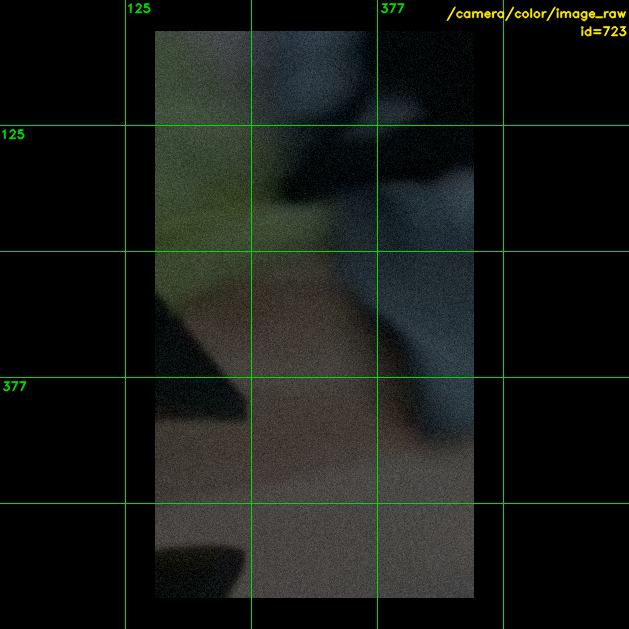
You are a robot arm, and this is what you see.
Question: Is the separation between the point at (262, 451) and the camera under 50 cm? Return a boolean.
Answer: True

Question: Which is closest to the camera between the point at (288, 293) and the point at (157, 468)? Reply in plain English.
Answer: That would be the point at (157, 468).

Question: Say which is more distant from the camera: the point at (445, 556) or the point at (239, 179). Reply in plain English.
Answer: I'd go with the point at (239, 179).

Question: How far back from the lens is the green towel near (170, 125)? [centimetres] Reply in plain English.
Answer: The camera is 24.9 cm from the green towel near (170, 125).

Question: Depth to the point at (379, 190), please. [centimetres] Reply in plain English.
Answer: Roughly 29.3 cm.

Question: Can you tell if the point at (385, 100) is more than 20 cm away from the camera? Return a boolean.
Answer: True

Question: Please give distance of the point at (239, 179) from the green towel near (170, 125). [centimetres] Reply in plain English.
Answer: Just about 3.2 cm.

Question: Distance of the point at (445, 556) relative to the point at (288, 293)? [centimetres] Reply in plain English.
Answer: approx 11.4 cm

